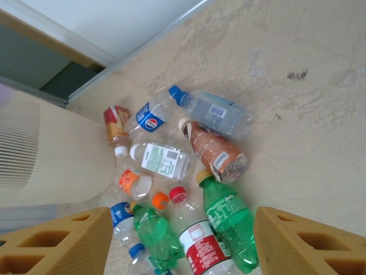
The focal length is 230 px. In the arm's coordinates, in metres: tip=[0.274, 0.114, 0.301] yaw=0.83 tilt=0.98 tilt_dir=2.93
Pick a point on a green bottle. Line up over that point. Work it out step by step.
Green bottle: pixel (229, 220)
Where the gripper would land: (309, 215)
Offset right in the picture ≈ -0.095 m
Offset up in the picture ≈ -0.007 m
Picture right, in the arm's axes = (cos(yaw), sin(yaw)) = (cos(0.83), sin(0.83)) = (0.675, 0.738)
Picture up, in the arm's axes = (-sin(yaw), cos(yaw)) = (-0.738, 0.675)
Move = offset right × picture right + offset up × picture up = -0.095 × (0.675, 0.738) + (-0.007) × (-0.738, 0.675) = (-0.059, -0.075) m
Target = tip + move = (0.274, 0.114) + (-0.059, -0.075) = (0.215, 0.039) m
Length of the move = √((-0.059)² + (-0.075)²) = 0.095 m
Already lined up (within 0.02 m)? 0.095 ≥ 0.02, so no
